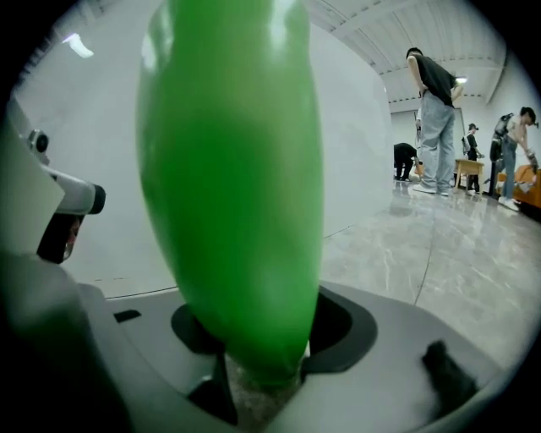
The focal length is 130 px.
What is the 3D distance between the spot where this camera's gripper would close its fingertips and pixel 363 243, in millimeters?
235

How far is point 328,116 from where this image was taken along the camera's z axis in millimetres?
206

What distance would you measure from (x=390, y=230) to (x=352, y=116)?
0.995 feet

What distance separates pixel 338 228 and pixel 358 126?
0.891ft

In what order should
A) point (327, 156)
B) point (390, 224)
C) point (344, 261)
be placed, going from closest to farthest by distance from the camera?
point (344, 261), point (327, 156), point (390, 224)

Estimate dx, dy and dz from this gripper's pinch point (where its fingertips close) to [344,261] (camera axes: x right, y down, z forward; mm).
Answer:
(127, 24, 84)

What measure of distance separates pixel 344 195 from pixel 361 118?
8.74 inches

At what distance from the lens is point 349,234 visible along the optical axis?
272mm

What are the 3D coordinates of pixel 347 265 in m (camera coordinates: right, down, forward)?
(0.122, 0.080, 0.182)

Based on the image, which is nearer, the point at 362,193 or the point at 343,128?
the point at 343,128

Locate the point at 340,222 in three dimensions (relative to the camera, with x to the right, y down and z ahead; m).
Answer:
(0.167, 0.017, 0.293)

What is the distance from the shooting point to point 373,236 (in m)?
0.250

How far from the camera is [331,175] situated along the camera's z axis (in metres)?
0.247

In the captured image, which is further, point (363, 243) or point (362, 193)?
point (362, 193)

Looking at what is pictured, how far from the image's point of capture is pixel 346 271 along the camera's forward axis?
0.171 meters

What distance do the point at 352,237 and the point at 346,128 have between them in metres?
0.248

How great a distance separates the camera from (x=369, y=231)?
0.896 feet

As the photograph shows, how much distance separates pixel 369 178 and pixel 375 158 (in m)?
0.076

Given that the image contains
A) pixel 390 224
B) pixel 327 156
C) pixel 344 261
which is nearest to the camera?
pixel 344 261

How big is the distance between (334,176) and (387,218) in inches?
10.64

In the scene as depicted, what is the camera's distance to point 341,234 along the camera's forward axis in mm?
278

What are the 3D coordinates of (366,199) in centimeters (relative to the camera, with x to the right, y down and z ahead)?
(28.2, -5.0, 33.2)

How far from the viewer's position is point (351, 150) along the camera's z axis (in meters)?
0.256

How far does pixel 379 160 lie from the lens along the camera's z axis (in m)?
0.330
